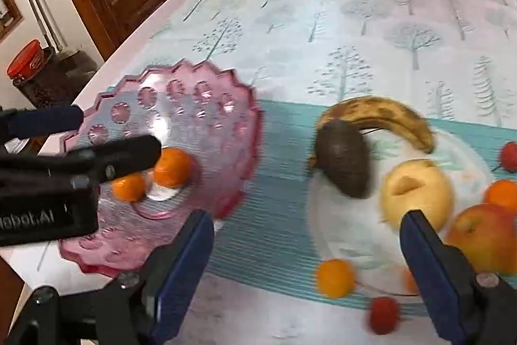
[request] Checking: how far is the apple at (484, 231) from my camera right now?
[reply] Roughly 22.1 centimetres.
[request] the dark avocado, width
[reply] Roughly 5.1 centimetres.
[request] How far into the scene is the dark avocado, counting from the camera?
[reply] Roughly 30.2 centimetres.
